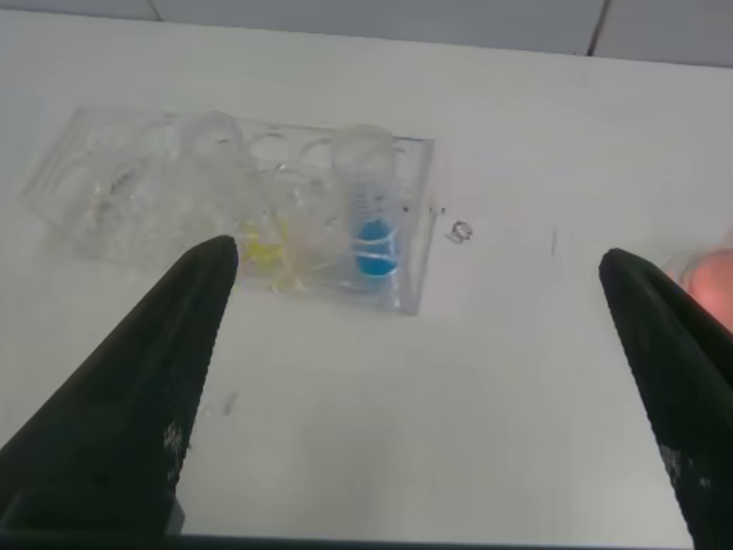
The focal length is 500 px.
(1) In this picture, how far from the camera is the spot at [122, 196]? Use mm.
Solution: It's roughly 387 mm from the lens.
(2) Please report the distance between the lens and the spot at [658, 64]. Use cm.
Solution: It's roughly 40.0 cm from the lens.
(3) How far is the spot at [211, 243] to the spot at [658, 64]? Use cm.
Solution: Straight line: 43.4 cm.
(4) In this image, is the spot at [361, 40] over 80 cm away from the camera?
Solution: no
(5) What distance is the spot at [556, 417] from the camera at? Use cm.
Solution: It's roughly 27.9 cm from the lens.
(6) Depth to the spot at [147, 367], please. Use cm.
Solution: Looks like 7.8 cm.
